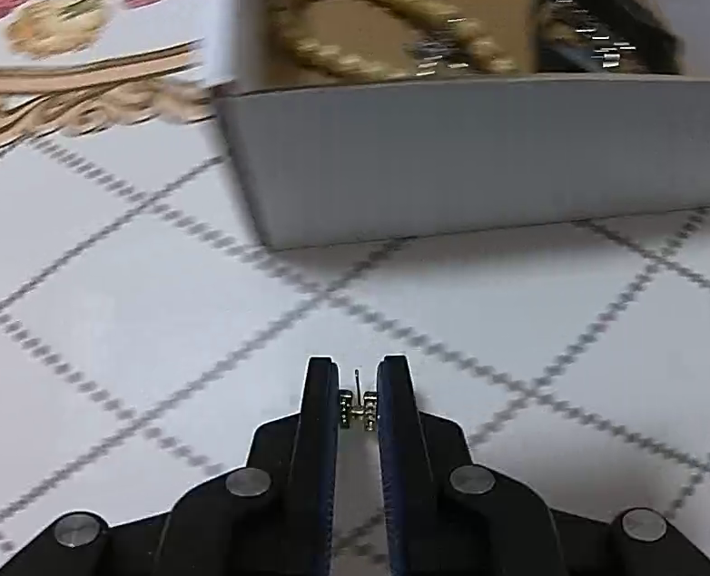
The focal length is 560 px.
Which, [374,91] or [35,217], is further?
[35,217]

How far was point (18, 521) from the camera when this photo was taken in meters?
0.129

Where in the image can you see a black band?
(606,24)

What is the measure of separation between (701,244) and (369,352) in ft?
0.379

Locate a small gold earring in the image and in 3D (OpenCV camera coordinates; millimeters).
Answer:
[359,410], at (1, 32, 141)

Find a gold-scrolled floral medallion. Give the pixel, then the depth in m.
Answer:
(47,10), 0.196 m

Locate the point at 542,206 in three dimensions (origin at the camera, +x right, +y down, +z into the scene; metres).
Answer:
(0.053, -0.022, 0.150)

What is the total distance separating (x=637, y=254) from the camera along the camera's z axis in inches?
6.26

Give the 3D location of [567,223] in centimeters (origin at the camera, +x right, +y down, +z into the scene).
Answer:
(6.5, -1.9, 16.2)

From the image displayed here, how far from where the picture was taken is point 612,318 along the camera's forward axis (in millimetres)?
152

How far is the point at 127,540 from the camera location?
6.7 centimetres

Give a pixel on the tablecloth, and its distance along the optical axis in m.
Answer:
(30, 299), 0.152 m

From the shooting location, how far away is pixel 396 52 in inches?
7.19

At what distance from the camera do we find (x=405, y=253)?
6.25 inches

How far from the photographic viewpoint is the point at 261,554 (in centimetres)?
6.6

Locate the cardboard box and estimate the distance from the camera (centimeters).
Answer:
(529,164), 12.7 centimeters

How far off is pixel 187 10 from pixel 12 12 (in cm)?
9.3

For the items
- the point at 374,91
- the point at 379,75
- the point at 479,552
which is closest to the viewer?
the point at 479,552

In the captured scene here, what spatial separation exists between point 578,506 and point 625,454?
0.065 feet

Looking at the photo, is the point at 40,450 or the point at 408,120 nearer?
the point at 408,120

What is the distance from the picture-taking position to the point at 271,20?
180 millimetres
